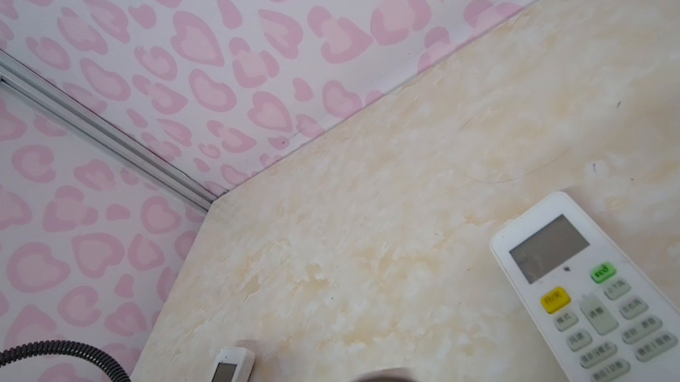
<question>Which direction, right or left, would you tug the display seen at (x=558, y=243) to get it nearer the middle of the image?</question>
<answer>left</answer>
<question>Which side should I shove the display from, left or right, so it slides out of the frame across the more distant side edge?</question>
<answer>right</answer>
